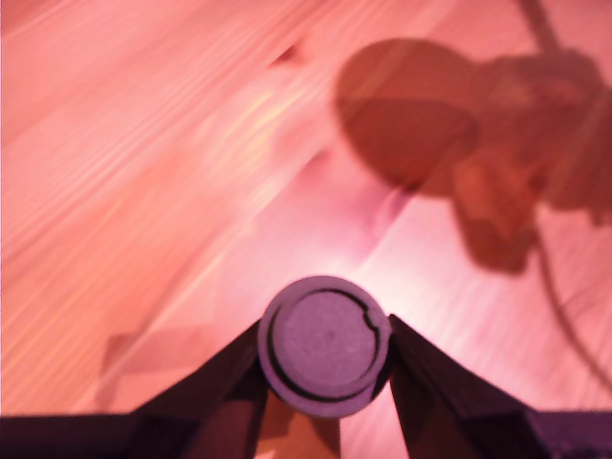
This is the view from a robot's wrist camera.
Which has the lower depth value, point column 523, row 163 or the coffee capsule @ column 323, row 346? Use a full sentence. In the depth comparison of point column 523, row 163 and the coffee capsule @ column 323, row 346, the closer one is the coffee capsule @ column 323, row 346.
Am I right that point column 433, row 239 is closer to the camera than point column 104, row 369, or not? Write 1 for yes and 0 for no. 0
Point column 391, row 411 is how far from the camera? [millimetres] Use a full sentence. The range from the camera to point column 391, row 411 is 161 mm.
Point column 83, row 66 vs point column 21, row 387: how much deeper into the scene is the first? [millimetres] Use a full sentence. Taking point column 21, row 387 as the reference, point column 83, row 66 is farther away by 51 mm.
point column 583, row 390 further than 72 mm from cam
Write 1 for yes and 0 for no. 1
